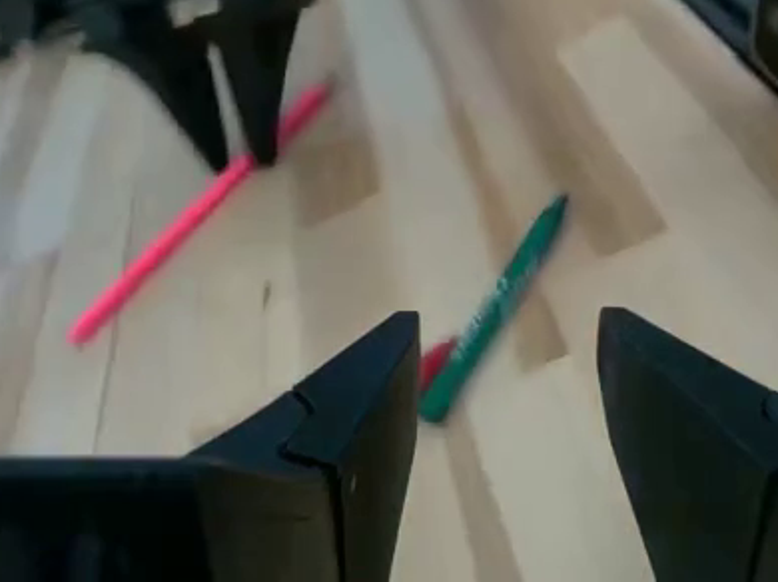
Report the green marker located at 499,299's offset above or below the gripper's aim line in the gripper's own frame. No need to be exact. 4 centimeters down
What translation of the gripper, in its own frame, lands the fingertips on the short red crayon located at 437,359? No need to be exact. 2 centimeters to the left / 5 centimeters down / 8 centimeters forward
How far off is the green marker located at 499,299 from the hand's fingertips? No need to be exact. 10 centimeters
